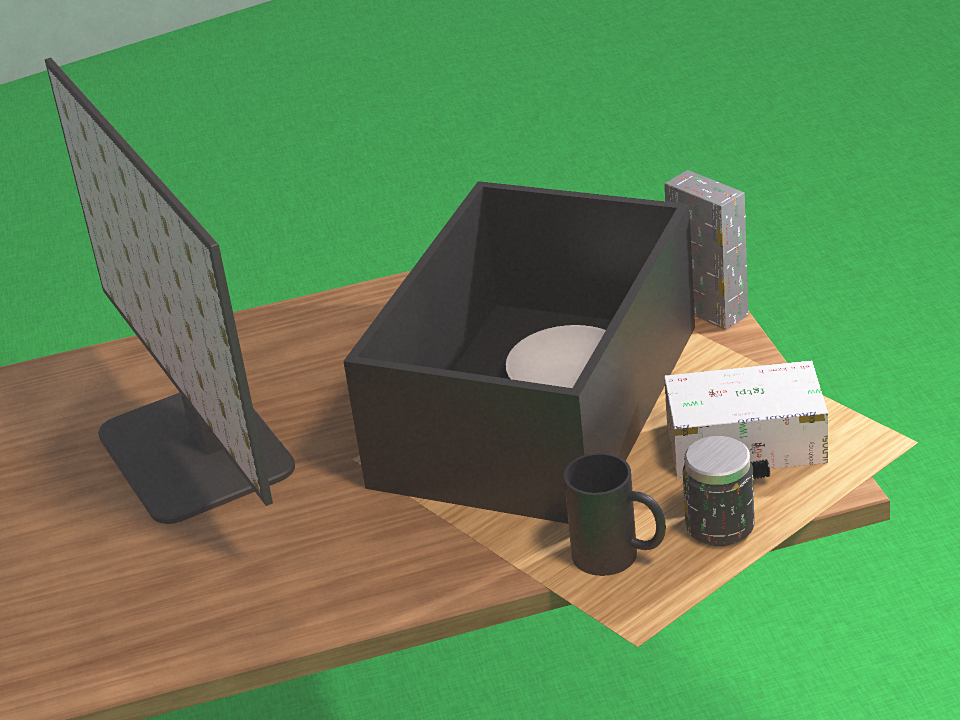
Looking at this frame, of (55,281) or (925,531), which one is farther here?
(55,281)

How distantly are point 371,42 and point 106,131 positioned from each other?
2.753 metres

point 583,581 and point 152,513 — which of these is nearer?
point 583,581

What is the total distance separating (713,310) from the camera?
7.540 feet

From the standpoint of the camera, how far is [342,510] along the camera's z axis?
2.095 m

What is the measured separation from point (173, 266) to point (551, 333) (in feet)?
1.662

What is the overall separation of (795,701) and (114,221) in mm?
1241

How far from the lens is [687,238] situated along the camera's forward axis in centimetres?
222.6

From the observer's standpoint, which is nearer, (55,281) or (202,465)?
(202,465)

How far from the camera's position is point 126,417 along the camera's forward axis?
7.420 ft

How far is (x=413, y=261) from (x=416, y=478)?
1.812 meters

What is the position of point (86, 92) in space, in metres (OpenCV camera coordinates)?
(-0.939, -0.639, 4.649)

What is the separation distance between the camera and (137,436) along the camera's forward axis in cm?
222.8

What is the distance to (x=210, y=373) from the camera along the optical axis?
1.979m

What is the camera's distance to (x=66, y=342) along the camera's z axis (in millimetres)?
3751

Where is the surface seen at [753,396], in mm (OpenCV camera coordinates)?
(291, 39, 2073)

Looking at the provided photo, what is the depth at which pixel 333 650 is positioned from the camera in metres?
1.922

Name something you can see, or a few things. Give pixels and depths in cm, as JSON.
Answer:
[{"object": "monitor", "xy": [175, 326], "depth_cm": 204.9}, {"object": "jar", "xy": [718, 491], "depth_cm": 193.5}]
